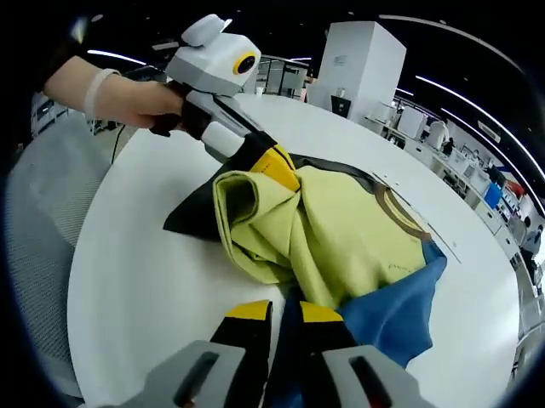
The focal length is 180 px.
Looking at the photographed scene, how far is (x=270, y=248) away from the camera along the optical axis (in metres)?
0.146

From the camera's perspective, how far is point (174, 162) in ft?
0.891

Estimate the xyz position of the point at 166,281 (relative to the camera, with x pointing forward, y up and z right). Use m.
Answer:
(0.127, -0.055, -0.100)

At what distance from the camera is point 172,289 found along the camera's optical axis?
12.3 centimetres

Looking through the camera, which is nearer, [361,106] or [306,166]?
[306,166]

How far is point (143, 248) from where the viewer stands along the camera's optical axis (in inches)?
5.65

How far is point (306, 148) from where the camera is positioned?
1.324 ft

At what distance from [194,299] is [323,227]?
0.124m

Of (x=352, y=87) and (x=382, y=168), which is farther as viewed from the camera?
(x=352, y=87)

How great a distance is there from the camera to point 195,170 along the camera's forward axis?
0.261 metres

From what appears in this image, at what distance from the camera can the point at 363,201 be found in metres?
0.260

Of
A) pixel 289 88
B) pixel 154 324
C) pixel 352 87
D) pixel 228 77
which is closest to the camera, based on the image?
pixel 154 324

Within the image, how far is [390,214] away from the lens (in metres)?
0.255

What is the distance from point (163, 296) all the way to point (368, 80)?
3037mm

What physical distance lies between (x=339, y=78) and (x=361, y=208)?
2.958 meters

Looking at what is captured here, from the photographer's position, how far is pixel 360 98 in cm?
203.0

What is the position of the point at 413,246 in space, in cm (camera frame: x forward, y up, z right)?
(21.2, -4.1, 19.3)

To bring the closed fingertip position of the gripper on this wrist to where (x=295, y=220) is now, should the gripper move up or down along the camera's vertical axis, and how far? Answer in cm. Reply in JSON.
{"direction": "up", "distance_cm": 5.3}

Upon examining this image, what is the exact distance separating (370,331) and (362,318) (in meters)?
0.013

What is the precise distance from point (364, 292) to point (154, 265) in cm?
18.7

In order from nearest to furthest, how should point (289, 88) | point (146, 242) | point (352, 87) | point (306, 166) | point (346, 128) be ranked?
point (146, 242)
point (306, 166)
point (346, 128)
point (352, 87)
point (289, 88)

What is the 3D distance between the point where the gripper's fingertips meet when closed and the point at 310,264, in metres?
0.024

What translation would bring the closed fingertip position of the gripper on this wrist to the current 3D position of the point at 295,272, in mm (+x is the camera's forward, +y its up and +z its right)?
(10, 13, 0)

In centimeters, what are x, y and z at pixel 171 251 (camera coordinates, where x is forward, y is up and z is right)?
(15.0, -3.2, -10.7)

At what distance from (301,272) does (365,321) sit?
0.064 metres

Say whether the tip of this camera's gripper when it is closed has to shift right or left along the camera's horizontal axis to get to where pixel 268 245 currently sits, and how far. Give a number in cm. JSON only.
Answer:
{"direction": "left", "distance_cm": 2.2}

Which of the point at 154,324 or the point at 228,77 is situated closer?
the point at 154,324
